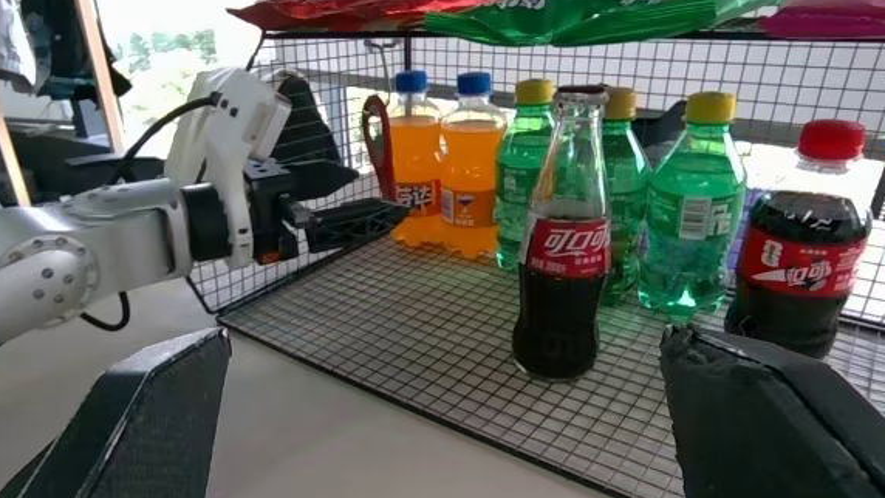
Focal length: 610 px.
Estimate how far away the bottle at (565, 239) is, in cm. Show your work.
Actual size ≈ 17.0 cm
Opposite edges: (554, 378), (579, 87)
Apparent size = √((579 − 554)² + (378 − 87)²) = 292 px
Distance from the camera = focal length × actual size ÷ apparent size = 610 × 17.0 ÷ 292 = 35.5 cm
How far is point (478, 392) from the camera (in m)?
0.375
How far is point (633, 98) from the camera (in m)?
0.411
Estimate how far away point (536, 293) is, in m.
0.360
